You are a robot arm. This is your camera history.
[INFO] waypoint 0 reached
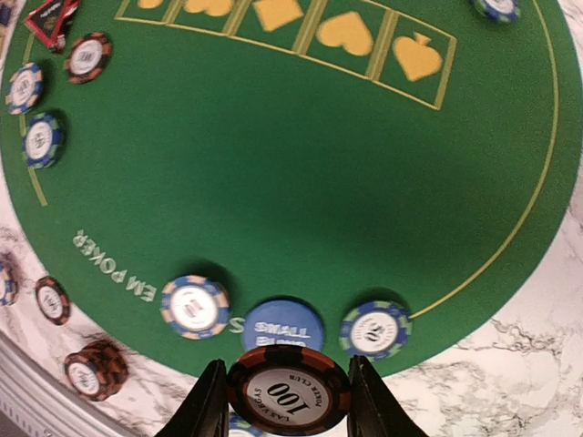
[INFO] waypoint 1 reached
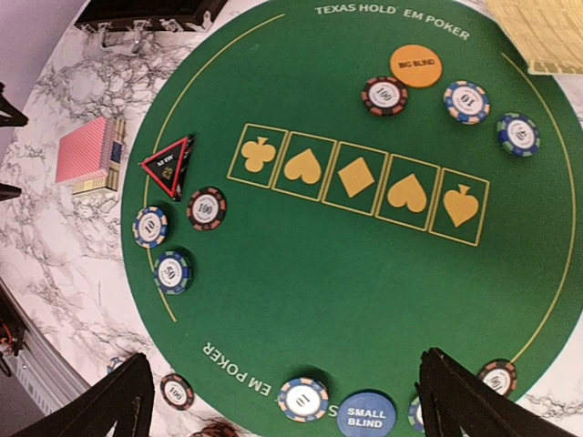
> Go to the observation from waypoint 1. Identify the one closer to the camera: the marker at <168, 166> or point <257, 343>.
point <257, 343>
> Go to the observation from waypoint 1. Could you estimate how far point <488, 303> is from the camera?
roughly 8.2 inches
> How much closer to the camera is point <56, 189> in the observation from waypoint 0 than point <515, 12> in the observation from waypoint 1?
1.2 inches
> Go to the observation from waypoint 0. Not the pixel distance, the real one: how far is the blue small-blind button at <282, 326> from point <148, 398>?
roughly 5.0 inches
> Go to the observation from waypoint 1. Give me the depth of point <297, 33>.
roughly 11.5 inches
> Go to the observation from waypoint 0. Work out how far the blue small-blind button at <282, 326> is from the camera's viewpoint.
roughly 7.0 inches
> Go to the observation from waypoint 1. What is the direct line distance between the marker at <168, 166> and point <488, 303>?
roughly 12.3 inches
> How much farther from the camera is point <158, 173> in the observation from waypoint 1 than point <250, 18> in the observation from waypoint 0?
5.0 inches
